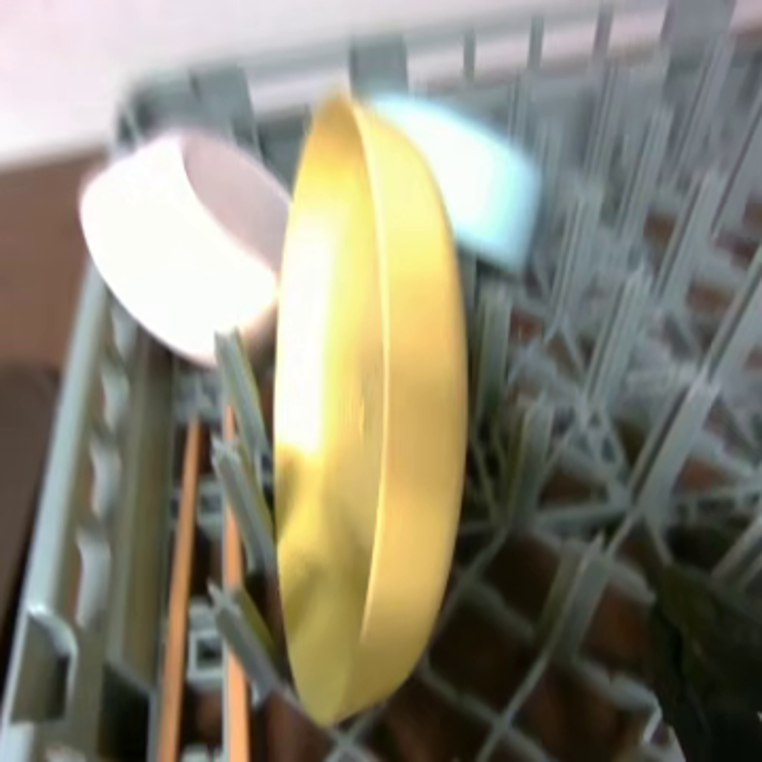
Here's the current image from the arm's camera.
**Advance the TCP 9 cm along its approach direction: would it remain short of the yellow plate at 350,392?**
Yes.

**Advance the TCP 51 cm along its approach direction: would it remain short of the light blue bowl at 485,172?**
No.

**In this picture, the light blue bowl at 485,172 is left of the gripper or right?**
Right.

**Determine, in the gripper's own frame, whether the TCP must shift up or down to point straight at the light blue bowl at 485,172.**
Up.

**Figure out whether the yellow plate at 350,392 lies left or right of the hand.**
Right.

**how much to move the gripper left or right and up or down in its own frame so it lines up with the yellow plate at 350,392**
1.9 cm right / 4.4 cm down.

